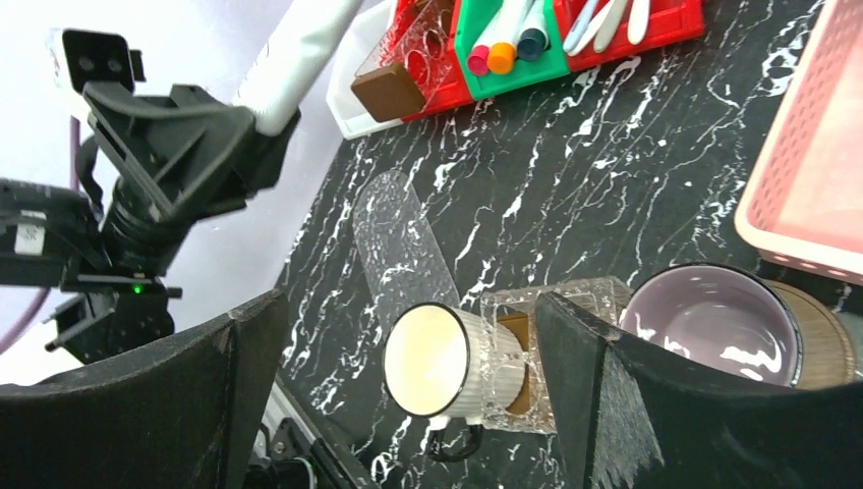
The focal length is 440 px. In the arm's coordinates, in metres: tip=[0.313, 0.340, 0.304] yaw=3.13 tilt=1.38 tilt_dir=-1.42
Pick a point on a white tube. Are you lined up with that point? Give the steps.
White tube: pixel (303, 41)
Spot straight below the gripper: (653, 389)
Gap right in the image ≈ -0.057 m
Gap up in the image ≈ 0.150 m
Image right, in the arm's axes = (cos(yaw), sin(yaw)) = (cos(3.13), sin(3.13)) = (-1.000, 0.012)
Image up, in the arm's axes = (-sin(yaw), cos(yaw)) = (-0.012, -1.000)
Move = gap right × image right + gap up × image up = -0.057 × (-1.000, 0.012) + 0.150 × (-0.012, -1.000) = (0.055, -0.151) m
Goal = tip + move = (0.313, 0.340) + (0.055, -0.151) = (0.368, 0.189) m
Distance to move = √(0.055² + (-0.151)²) = 0.161 m
Lined up (within 0.02 m)? 0.161 ≥ 0.02, so no
